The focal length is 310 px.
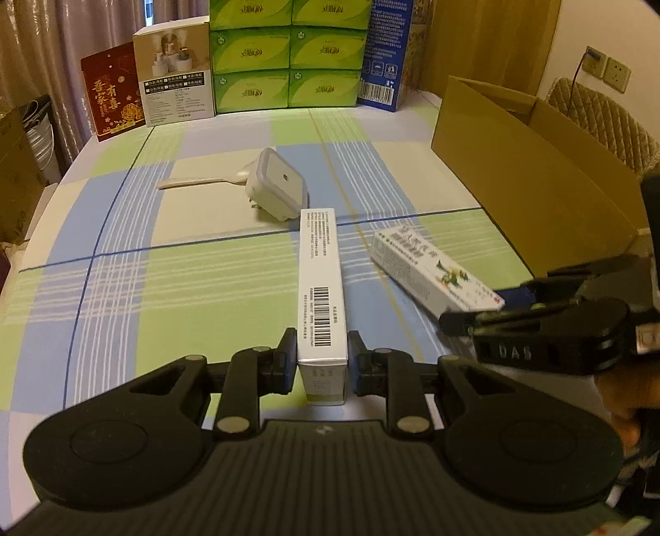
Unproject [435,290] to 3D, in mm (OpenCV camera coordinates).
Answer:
(84, 21, 221)

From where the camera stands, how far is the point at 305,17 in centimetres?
37.8

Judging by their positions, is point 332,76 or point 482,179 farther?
point 332,76

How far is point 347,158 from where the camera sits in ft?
1.325

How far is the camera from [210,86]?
17.06 inches

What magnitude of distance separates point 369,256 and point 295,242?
0.234 ft

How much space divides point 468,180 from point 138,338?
0.419 metres

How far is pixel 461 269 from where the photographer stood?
0.231 metres

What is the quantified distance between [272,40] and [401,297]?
444 mm

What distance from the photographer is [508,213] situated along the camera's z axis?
1.018ft

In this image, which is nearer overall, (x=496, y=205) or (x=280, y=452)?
(x=280, y=452)

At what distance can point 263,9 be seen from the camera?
352 mm

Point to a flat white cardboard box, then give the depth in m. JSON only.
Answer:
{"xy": [321, 297], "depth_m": 0.161}

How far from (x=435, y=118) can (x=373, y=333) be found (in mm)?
507

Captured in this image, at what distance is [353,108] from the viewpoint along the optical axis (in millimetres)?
536

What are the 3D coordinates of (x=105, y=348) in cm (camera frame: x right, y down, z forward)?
(-18.0, 7.0, 20.0)

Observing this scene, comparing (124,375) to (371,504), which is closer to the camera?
(371,504)

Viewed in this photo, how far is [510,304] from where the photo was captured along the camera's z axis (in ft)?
0.659
